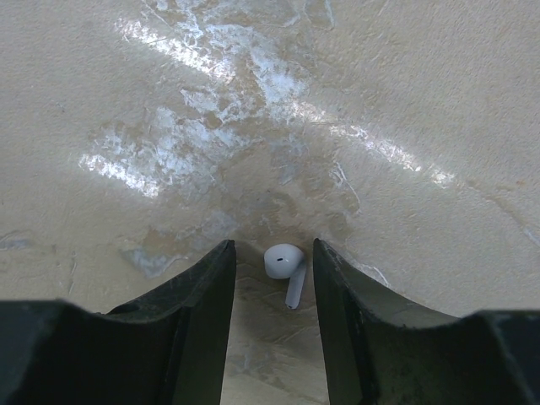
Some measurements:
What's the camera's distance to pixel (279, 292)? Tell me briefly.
Close to 15.6 cm.
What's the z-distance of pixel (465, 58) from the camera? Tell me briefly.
That's 13.5 cm.
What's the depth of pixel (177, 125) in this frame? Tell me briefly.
Somewhere near 14.6 cm.
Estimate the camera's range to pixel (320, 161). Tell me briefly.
Approximately 14.5 cm.
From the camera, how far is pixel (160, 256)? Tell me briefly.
That's 15.7 cm.
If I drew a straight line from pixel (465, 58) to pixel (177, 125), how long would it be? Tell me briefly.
roughly 12.4 cm
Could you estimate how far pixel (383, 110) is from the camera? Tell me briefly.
14.0 cm or so.
